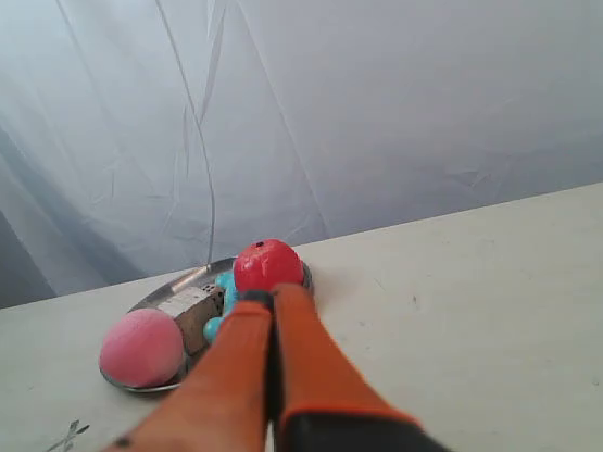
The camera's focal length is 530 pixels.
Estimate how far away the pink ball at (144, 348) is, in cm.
51.0
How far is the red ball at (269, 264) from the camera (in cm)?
60.2
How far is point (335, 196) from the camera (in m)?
0.85
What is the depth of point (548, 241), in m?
0.55
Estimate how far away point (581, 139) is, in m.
0.71
